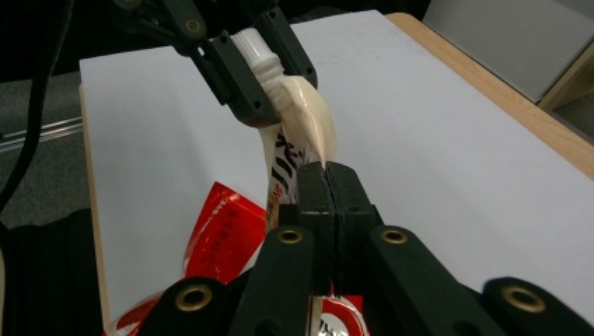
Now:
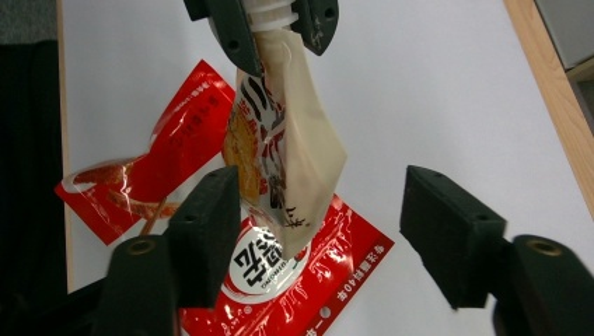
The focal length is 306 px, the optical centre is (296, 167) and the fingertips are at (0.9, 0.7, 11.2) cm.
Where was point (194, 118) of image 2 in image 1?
[219, 233]
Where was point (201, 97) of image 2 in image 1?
[221, 213]
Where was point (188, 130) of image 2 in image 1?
[216, 246]
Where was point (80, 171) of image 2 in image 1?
[121, 316]
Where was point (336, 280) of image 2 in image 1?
out of view
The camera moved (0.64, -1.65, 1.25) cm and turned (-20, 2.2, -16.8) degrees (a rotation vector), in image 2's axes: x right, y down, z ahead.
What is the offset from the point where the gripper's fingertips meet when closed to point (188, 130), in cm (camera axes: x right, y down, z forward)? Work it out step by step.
Same point in image 1: (216, 246)
Lens distortion: small
With the camera's turn undone = (216, 246) rotated by (20, -2.2, 16.8) degrees = (201, 111)
Parallax in y = 111 − 130 = -19 px
Pixels from centre = 111 − 167 = -56 px
Depth = (focal length × move down − pixels from centre × move ahead) / parallax = (306 × (-1.65) − (-56) × 1.25) / (-19) = (-504.9 − (-70)) / (-19) = -434.9 / (-19) = 22.9 cm
Right of the camera = (x − centre x) × depth / focal length = (188 − 296) × 22.9 / 306 = -8.1 cm
Down from the camera = (y − centre y) × depth / focal length = (130 − 167) × 22.9 / 306 = -2.8 cm
From the fingertips = (right, down, depth) − fingertips = (-8.1, -2.8, 22.9) − (0.9, 0.7, 11.2) = (-9.0, -3.5, 11.7) cm
Between the fingers? no
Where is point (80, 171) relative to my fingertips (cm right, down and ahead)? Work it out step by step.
Same point in image 1: (121, 316)
Lens distortion: small
With the camera's turn undone = (121, 316) rotated by (20, -2.2, 16.8) degrees = (99, 149)
Parallax in y = 149 − 171 = -22 px
Pixels from centre = 149 − 167 = -18 px
Depth = (focal length × move down − pixels from centre × move ahead) / parallax = (306 × (-1.65) − (-18) × 1.25) / (-22) = (-504.9 − (-22.5)) / (-22) = -482.4 / (-22) = 21.9 cm
Right of the camera ≈ -15.7 cm
Down from the camera ≈ 0.3 cm
From the fingertips = (right, down, depth) − fingertips = (-15.7, 0.3, 21.9) − (0.9, 0.7, 11.2) = (-16.6, -0.4, 10.7) cm
Between the fingers? no
